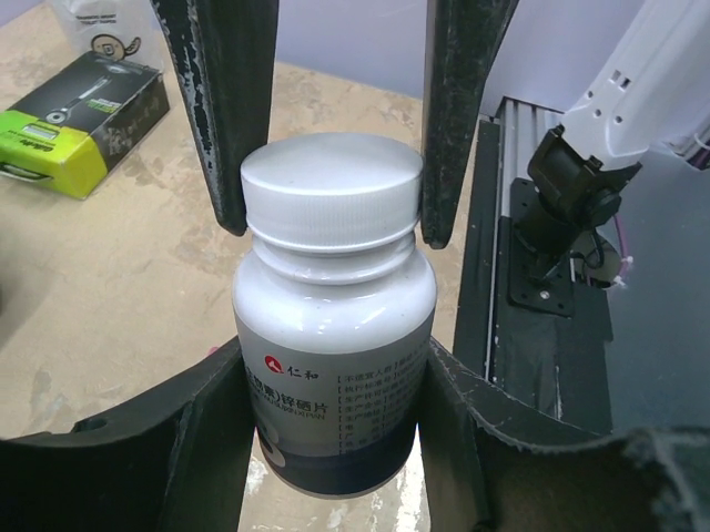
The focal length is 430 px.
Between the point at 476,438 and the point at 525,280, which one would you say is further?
the point at 525,280

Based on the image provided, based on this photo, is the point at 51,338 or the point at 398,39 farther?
the point at 398,39

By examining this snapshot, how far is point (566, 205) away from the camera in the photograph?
0.400m

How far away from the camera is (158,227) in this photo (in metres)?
0.453

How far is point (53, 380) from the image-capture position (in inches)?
13.74

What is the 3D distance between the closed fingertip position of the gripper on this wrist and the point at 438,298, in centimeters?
31.7

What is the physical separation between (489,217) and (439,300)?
0.501 feet

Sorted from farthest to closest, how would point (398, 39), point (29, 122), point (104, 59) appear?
point (398, 39) → point (104, 59) → point (29, 122)

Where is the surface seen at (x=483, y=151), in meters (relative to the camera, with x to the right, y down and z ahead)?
(0.175, -0.171, 0.625)

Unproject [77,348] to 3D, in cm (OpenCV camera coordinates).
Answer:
(-24.4, 6.8, 36.7)

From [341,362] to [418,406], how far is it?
1.71 inches

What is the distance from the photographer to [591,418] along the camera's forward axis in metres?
0.390

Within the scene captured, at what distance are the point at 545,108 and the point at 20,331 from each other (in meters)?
0.739

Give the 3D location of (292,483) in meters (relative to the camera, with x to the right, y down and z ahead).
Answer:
(-0.020, 0.062, 0.123)

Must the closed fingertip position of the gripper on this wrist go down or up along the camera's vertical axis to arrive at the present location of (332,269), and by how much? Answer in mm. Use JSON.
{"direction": "up", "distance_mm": 24}

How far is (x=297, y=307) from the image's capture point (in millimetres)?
90

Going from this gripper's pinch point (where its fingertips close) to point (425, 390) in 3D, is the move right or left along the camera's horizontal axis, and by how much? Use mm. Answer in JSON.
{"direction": "right", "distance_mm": 25}

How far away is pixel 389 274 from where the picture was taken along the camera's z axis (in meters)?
0.092

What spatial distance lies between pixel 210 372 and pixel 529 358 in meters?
0.380

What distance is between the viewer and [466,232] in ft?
1.690

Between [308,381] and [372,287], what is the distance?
25 millimetres

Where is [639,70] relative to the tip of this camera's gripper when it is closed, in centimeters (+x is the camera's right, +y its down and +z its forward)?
(21.4, -17.2, 16.8)

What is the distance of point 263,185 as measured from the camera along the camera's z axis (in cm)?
8.0

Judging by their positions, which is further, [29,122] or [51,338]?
[29,122]

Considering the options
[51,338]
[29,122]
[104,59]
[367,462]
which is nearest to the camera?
[367,462]

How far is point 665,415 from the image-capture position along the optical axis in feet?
1.323

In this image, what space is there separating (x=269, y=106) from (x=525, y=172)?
546 mm
